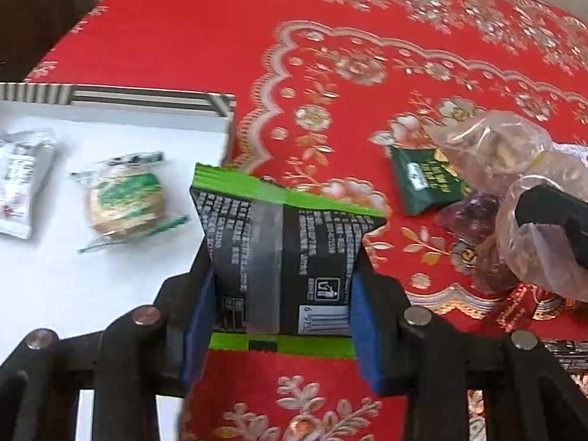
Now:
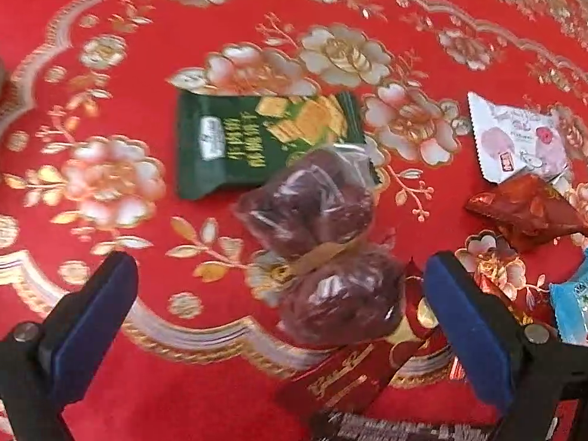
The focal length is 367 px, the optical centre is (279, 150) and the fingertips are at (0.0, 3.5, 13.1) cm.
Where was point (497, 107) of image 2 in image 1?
[559, 145]
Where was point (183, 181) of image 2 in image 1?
[406, 204]
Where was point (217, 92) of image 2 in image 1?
[404, 147]
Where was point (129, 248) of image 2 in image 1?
[379, 250]
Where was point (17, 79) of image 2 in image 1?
[243, 135]
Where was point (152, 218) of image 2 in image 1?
[388, 229]
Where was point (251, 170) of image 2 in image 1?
[444, 194]
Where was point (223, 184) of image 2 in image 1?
[431, 204]
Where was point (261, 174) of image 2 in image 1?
[450, 196]
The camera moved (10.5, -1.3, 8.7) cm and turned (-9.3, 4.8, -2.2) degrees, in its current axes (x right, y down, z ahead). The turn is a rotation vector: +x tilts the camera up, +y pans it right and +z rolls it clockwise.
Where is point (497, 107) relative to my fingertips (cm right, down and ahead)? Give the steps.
Same point in image 1: (559, 145)
Lens distortion: too large to triangulate
Depth by eye ≈ 20.3 cm
Right of the camera ≈ 13.9 cm
Down from the camera ≈ -2.8 cm
Offset = (right, down, depth) − fingertips = (13.9, -2.8, 20.3) − (0.0, 3.5, 13.1) = (13.9, -6.3, 7.2) cm
Between the fingers? no
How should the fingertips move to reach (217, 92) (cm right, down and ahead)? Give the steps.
Same point in image 1: (404, 147)
Lens distortion: small
Without the rotation = (404, 147) rotated by (9.3, -4.8, 2.2) degrees = (373, 92)
Disparity in x = 373 − 217 = 156 px
Pixels from centre = 373 − 279 = 94 px
Depth = (focal length × move right − pixels from centre × move ahead) ÷ disparity = (367 × 10.5 − 94 × 8.7) ÷ 156 = (3853.5 − 817.8) ÷ 156 = 3035.7 ÷ 156 = 19.5 cm
Right of the camera = (x − centre x) × depth ÷ focal length = (217 − 279) × 19.5 ÷ 367 = -3.3 cm
Down from the camera = (y − centre y) × depth ÷ focal length = (92 − 150) × 19.5 ÷ 367 = -3.1 cm
Offset = (right, down, depth) − fingertips = (-3.3, -3.1, 19.5) − (0.0, 3.5, 13.1) = (-3.3, -6.6, 6.4) cm
Between the fingers? no
